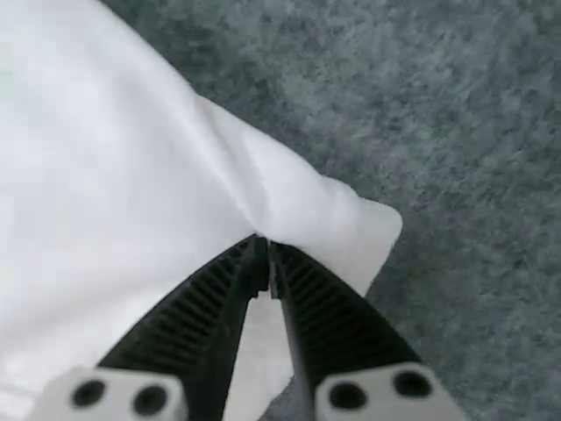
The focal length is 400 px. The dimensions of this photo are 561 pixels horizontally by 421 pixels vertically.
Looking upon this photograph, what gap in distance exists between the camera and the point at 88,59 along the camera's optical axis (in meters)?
0.103

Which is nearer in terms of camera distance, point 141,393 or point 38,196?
point 141,393

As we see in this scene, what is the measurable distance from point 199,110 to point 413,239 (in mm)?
80

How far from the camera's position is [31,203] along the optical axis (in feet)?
0.380

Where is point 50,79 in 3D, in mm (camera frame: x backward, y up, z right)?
(-105, 33, -59)

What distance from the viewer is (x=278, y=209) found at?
12.1 cm

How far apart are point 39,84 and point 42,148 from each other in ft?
0.057

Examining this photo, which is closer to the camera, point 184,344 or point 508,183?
point 184,344

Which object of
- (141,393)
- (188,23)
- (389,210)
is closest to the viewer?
(141,393)

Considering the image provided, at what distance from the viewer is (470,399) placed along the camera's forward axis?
16.1 centimetres

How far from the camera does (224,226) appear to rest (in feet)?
0.401

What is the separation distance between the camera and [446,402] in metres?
0.072

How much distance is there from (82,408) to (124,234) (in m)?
0.058

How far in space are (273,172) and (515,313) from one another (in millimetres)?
105

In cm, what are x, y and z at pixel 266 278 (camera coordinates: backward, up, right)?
(-12.9, -2.4, -0.3)

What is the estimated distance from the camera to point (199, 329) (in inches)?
3.67

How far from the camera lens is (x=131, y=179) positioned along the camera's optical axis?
0.115m

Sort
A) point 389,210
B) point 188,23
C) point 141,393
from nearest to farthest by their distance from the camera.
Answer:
1. point 141,393
2. point 188,23
3. point 389,210

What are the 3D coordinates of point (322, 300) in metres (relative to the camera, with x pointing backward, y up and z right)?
(-0.102, -0.025, 0.012)

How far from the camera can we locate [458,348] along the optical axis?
0.492ft

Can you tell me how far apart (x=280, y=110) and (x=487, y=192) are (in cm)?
7.2

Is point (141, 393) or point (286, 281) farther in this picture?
point (286, 281)

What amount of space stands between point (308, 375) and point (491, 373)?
0.112 meters
